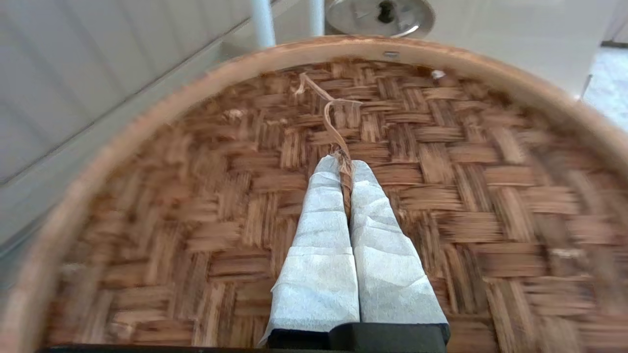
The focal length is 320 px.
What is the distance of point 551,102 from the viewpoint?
0.16 m

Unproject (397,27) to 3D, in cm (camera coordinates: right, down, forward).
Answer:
(20.2, -37.6, 77.4)

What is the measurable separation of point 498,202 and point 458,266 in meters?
0.04

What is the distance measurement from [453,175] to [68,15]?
60.0cm

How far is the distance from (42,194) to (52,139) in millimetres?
102

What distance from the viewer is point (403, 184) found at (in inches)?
6.03

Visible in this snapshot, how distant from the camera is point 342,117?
182 mm

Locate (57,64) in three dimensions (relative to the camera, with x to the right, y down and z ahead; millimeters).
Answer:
(-405, -184, 498)

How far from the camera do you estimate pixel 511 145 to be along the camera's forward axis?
16.3cm

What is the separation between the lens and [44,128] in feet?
1.73

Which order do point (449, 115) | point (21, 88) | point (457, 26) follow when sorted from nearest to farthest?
point (449, 115), point (21, 88), point (457, 26)

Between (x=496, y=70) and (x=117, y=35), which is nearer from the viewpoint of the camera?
(x=496, y=70)

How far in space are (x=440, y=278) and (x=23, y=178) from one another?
69.1cm

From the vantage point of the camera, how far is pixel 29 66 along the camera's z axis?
1.543 feet

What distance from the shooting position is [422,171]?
157mm

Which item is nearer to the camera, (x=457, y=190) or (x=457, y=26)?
(x=457, y=190)

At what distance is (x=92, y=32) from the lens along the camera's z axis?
514 millimetres

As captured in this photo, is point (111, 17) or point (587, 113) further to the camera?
point (111, 17)

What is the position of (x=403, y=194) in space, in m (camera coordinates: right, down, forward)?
(0.042, 0.006, 0.150)

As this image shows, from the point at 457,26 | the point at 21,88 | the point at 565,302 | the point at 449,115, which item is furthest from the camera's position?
the point at 457,26

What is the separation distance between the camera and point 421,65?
0.20 metres

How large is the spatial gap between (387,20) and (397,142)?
2.382ft

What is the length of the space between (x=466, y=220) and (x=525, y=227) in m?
0.02
